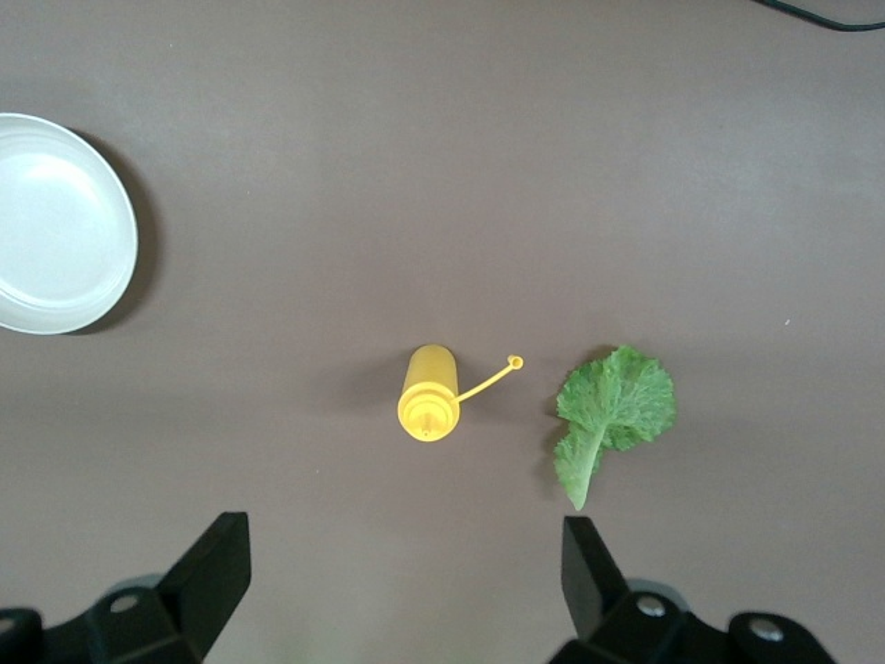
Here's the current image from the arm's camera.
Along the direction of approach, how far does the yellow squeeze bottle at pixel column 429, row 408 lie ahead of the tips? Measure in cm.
Around 23.3 cm
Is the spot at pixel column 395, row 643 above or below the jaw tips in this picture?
Below
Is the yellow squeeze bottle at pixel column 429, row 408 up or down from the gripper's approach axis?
Down
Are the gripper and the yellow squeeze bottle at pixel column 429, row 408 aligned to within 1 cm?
No
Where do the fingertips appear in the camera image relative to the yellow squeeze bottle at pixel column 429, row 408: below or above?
Below
